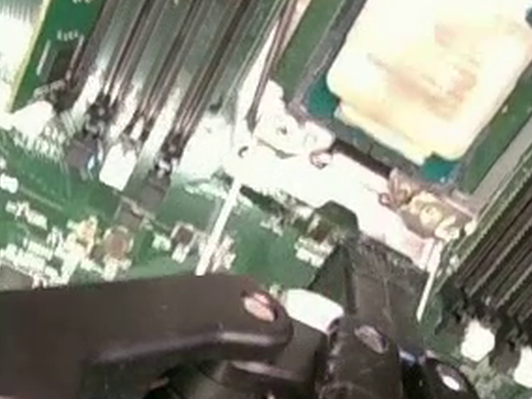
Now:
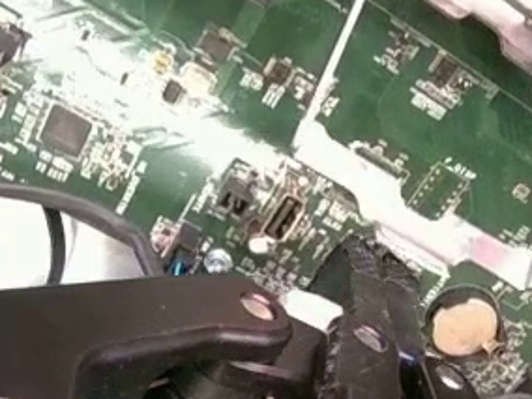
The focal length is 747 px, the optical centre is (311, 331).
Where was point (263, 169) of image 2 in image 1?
hidden
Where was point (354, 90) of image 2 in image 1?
[248, 248]
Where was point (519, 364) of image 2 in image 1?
out of view
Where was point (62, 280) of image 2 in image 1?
hidden
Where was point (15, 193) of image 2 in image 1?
out of view
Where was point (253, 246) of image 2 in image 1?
hidden
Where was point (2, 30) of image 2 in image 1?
out of view
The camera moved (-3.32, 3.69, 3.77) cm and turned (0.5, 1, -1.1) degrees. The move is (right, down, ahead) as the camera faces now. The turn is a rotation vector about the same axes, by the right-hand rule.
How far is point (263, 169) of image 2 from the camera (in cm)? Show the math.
Same point in image 1: hidden, so can't triangulate
Depth ≈ 19.7 cm
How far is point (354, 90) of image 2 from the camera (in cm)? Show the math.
Same point in image 1: (248, 248)
Lens distortion: small
Corrected for the turn = (248, 248) rotated by (-0.5, -1, 1.1) degrees = (236, 253)
Shift in y = 253 − 90 = 163 px
Pixels from centre = 253 − 331 = -78 px
Depth = (focal length × move down − pixels from centre × move ahead) / shift = (747 × 3.69 − (-78) × 3.77) / 163 = (2756.43 − (-294.06)) / 163 = 3050.49 / 163 = 18.7 cm
